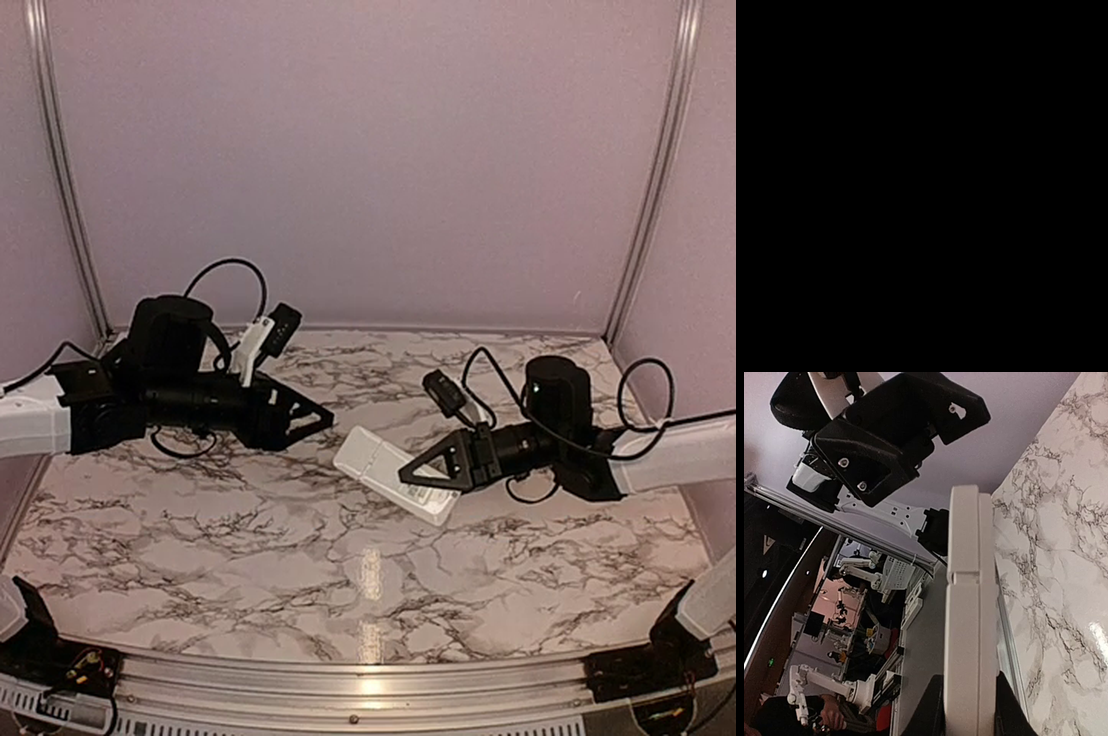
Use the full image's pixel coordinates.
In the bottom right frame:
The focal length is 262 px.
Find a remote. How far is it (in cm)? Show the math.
Position in the image: (966, 600)
Edge pixels: (945, 610), (996, 610)
Apparent span = 996 - 945 = 51 px
Physical span ≈ 1.5 cm
Depth = focal length · physical span / apparent span = 262 · 1.5 / 51 = 7.7 cm
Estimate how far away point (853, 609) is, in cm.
350.0
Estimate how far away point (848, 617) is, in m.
3.394
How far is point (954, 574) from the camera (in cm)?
8.0
